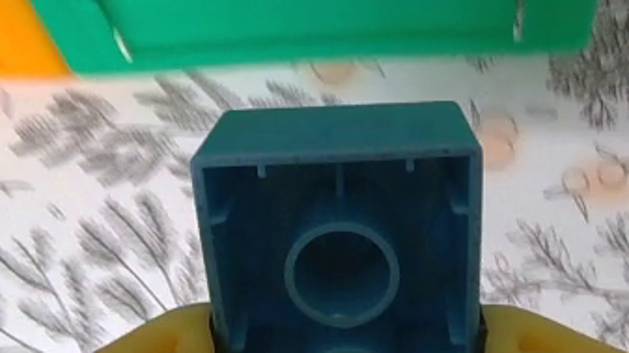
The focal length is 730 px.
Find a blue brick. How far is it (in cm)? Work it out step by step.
Pixel: (336, 211)
Edge pixels: (213, 310), (478, 310)
Size in the image = 478 - 213 = 265 px
Physical size ≈ 2.8 cm
Depth = focal length * physical size / size in the image = 730 * 2.8 / 265 = 7.7 cm
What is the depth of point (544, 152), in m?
0.187
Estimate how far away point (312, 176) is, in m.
0.081
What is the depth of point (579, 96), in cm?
18.6
